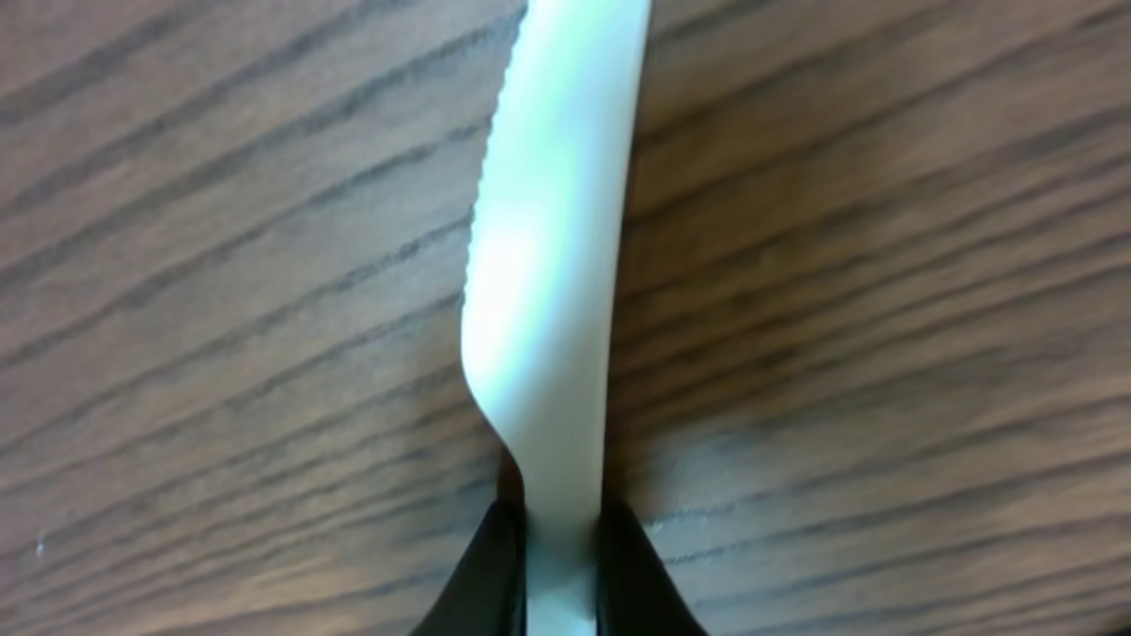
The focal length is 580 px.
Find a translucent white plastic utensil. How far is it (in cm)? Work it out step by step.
Position in the image: (555, 165)
Edges: (465, 306), (610, 319)
Size in pixels = sqrt((610 - 465)^2 + (319 - 306)^2) = 146 px
True size: about 2.1 cm
Depth = focal length * true size / size in pixels = 580 * 2.1 / 146 = 8.3 cm
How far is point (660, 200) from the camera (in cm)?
7.9
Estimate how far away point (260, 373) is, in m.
0.090
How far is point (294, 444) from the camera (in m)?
0.094
